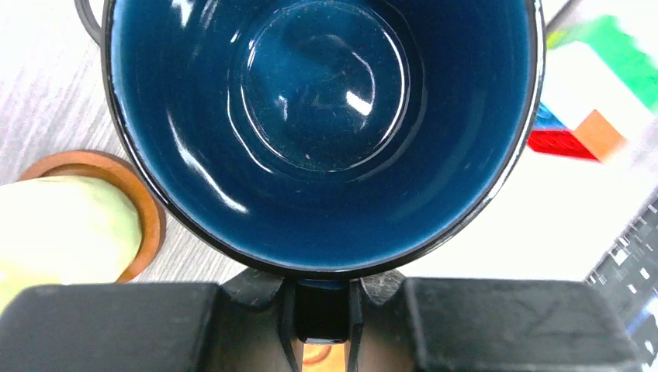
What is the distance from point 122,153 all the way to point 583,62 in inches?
12.32

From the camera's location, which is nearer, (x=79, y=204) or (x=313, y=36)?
(x=313, y=36)

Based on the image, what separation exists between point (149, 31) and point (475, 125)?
100 mm

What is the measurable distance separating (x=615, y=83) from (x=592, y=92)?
0.014 m

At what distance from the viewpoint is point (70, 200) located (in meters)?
0.194

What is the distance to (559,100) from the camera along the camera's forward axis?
19.4 cm

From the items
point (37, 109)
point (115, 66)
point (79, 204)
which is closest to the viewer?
point (115, 66)

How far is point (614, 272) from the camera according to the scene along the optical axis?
0.290 meters

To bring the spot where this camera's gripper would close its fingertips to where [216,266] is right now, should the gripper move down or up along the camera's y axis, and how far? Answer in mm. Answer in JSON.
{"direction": "down", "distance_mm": 47}

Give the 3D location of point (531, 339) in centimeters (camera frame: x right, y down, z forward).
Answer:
(1.8, 1.4, 3.0)

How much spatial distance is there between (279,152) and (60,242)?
0.126 meters

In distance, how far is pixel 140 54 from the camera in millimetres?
93

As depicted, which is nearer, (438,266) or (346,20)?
(346,20)

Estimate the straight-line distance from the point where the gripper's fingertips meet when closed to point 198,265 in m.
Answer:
0.167

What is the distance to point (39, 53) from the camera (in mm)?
235

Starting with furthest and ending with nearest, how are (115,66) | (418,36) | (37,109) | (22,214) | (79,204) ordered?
(37,109) → (79,204) → (22,214) → (418,36) → (115,66)

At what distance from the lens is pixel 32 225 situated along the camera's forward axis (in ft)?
0.534

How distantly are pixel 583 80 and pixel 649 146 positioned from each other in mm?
138

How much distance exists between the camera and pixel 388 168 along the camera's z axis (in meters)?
0.133

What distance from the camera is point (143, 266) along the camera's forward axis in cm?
25.9

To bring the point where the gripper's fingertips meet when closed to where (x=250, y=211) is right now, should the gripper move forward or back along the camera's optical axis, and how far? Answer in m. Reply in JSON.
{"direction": "back", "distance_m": 0.041}

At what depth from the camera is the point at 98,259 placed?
194 millimetres

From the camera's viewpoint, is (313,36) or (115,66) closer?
(115,66)

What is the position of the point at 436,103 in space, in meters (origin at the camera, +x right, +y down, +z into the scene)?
(0.040, -0.031, 0.123)

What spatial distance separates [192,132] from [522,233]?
0.896 ft

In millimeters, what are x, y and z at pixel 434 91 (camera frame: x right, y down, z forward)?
(40, -36, 125)

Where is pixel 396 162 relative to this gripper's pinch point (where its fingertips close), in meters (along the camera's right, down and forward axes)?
(0.029, -0.028, -0.017)
